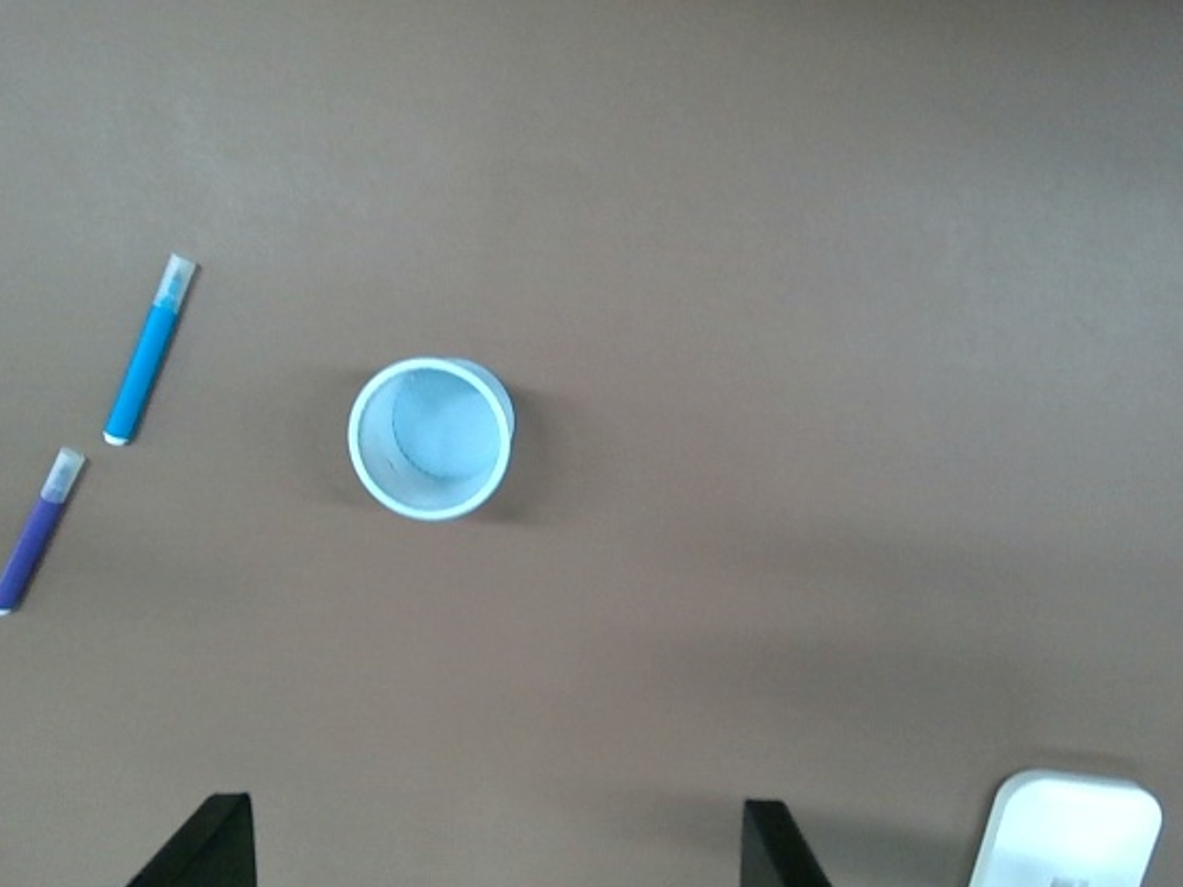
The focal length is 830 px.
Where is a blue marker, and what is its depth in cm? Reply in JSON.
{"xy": [151, 348], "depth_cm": 53.8}
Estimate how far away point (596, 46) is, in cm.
50.3
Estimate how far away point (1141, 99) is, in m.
0.511
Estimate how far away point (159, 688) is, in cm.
60.3
